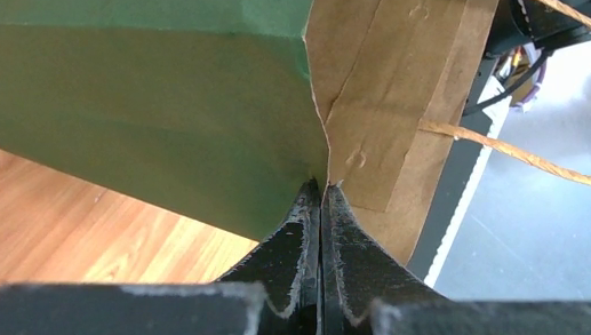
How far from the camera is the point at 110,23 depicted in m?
0.119

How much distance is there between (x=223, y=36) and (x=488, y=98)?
47.2 cm

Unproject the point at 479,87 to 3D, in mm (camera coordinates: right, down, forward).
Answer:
(199, -87, 519)

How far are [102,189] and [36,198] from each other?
0.126 ft

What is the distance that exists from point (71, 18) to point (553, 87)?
0.610 meters

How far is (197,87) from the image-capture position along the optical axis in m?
0.124

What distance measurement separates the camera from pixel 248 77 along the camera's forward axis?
0.112m

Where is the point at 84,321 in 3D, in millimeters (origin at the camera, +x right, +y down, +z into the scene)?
(-14, 10, 34)

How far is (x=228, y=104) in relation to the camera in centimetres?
12.4

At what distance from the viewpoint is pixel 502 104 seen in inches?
21.23

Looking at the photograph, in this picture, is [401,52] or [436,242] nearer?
[401,52]

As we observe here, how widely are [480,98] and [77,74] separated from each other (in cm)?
46.2

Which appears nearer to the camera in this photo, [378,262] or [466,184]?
[378,262]

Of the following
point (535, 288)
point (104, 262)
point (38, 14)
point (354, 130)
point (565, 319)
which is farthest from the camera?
point (535, 288)

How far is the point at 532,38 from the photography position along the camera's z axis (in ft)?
1.487

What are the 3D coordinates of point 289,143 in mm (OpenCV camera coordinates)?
(-1, -6, 126)

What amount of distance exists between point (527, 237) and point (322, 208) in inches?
19.35

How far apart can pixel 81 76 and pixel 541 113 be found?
0.564 m

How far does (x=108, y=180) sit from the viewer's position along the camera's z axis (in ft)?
0.692

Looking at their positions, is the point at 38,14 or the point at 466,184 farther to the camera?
the point at 466,184

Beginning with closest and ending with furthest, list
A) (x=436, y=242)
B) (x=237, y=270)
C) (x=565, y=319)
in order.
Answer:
(x=565, y=319), (x=237, y=270), (x=436, y=242)

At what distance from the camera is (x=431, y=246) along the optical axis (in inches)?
18.31

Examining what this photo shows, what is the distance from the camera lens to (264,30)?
0.323 feet
